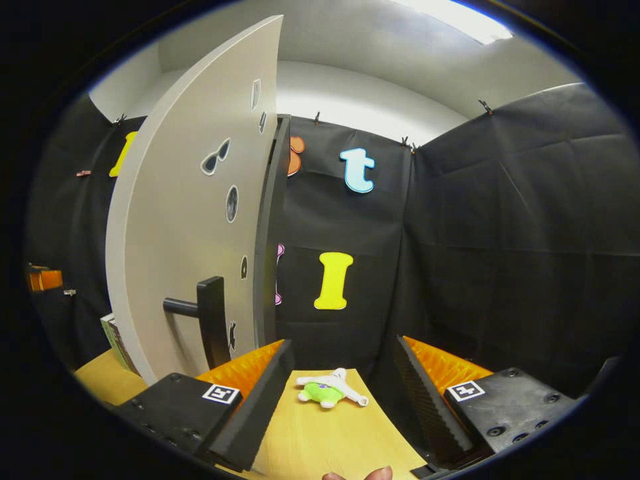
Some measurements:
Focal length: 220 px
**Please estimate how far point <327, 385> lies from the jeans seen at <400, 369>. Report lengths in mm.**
Can't see any jeans.

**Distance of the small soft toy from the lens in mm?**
212 millimeters.

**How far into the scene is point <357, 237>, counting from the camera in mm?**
459 millimeters.

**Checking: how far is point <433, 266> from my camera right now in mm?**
374 millimeters.

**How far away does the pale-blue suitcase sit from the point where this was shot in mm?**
No pale-blue suitcase in view.

